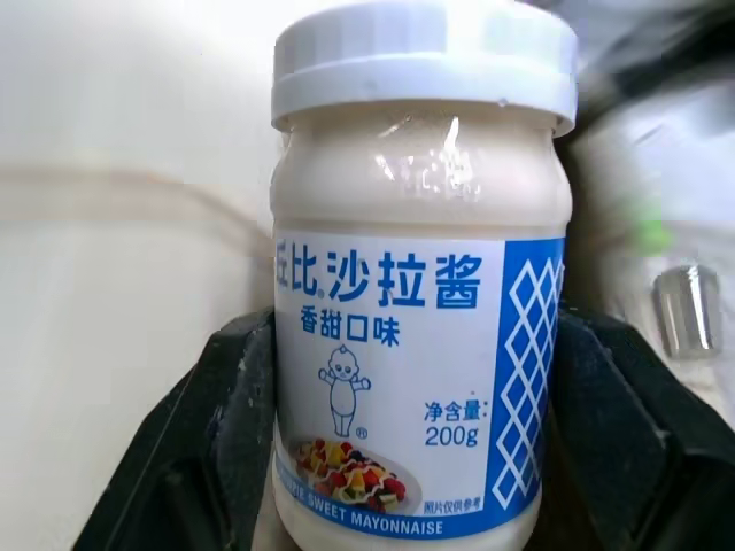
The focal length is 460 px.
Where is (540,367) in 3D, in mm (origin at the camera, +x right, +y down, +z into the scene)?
(30, 16, 76)

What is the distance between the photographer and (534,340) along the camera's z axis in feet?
0.240

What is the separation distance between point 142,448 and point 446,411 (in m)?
0.044

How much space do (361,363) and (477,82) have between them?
0.044m

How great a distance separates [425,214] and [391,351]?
0.021 meters

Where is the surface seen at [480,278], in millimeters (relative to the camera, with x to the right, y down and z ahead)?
(17, 0, 67)

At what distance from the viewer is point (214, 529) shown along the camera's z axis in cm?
6.2

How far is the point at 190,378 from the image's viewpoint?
0.069 meters

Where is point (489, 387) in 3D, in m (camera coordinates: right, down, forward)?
(0.020, 0.018, 0.071)

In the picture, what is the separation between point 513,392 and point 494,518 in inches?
0.87

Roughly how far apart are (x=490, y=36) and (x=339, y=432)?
0.064 m

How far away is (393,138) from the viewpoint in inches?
2.59

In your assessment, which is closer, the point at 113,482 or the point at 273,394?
the point at 113,482

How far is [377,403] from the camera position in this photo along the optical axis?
71mm

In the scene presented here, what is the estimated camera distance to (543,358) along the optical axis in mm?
76

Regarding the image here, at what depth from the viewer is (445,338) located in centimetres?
6.8

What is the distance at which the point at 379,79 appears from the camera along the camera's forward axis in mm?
63

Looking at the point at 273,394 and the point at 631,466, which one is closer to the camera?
the point at 631,466

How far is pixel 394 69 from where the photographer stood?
0.062m
